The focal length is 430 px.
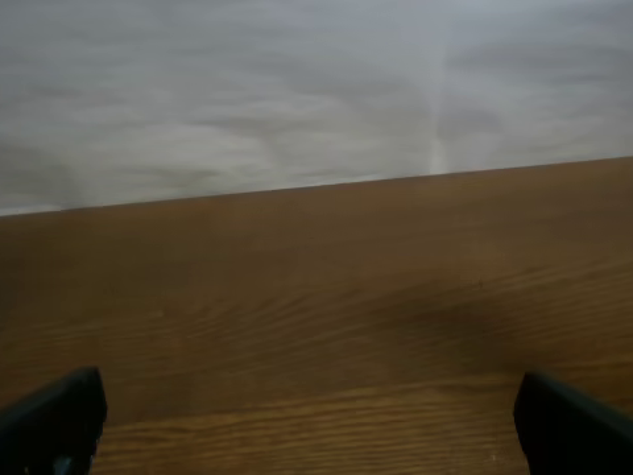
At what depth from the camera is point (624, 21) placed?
59.0cm

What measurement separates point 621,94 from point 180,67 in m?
0.63

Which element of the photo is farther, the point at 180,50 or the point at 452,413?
the point at 180,50

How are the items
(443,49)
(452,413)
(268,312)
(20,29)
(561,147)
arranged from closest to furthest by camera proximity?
(452,413)
(268,312)
(20,29)
(443,49)
(561,147)

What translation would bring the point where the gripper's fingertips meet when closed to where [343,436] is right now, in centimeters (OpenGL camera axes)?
(2.0, -9.4, -18.3)

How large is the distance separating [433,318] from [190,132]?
409 millimetres

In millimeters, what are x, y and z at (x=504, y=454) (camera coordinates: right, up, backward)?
(115, -133, -263)

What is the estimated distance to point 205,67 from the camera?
550 millimetres

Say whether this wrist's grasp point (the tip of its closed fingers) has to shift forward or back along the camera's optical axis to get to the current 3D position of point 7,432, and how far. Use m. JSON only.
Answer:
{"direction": "back", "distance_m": 0.027}

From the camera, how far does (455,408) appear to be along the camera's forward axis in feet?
0.96

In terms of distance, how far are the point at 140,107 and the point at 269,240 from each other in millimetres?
255

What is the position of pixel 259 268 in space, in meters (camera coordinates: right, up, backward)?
(-0.061, -0.033, -0.455)

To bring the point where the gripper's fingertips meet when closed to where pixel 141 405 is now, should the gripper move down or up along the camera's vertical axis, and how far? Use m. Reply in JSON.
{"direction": "down", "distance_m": 0.086}

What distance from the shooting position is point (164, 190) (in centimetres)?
61.9

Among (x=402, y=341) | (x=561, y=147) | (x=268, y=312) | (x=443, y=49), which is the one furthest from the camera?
(x=561, y=147)

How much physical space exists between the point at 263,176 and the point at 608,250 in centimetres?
43.9

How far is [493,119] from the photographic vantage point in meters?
0.64

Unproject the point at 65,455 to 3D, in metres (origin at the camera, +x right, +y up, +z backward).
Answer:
(-0.052, -0.045, -0.085)

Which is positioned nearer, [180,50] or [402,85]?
[180,50]

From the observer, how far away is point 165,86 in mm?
552

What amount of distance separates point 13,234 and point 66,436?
585 millimetres

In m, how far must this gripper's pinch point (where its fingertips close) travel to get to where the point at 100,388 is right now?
0.05

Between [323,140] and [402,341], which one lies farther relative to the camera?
[323,140]

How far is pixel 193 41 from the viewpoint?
20.97 inches

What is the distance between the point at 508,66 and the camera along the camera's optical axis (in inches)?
23.72

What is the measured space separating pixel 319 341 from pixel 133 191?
1.310 ft

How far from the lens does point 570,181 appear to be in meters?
0.62
